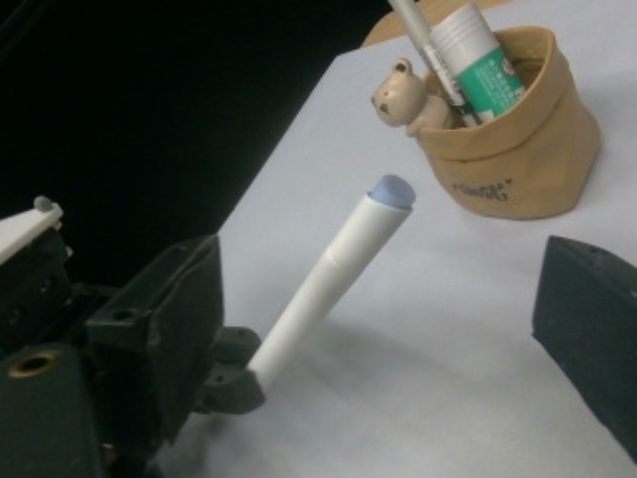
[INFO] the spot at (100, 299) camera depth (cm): 22.4
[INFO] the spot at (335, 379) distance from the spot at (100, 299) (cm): 14.1
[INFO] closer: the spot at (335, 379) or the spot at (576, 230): spot at (576, 230)
